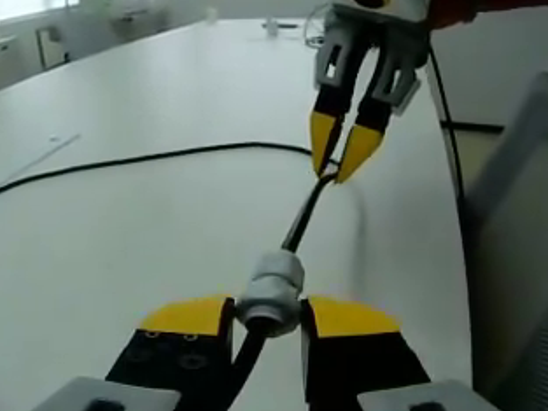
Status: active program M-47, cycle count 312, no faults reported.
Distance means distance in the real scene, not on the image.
1. How far is the point at (x=16, y=49) away from the point at (x=37, y=181)?
341.2 centimeters
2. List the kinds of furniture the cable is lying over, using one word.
Table
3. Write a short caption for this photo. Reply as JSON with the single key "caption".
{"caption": "Two yellow-tipped grippers working with a black cable and a grey fitting"}
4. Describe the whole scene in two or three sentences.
A gripper with yellow-tipped fingers is at the bottom of the view, around a light grey fitting with a black cable running through it. Above it, a second gripper with yellow tips is at the cable. A long white table fills most of the background.
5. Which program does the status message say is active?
The active program is M-47.
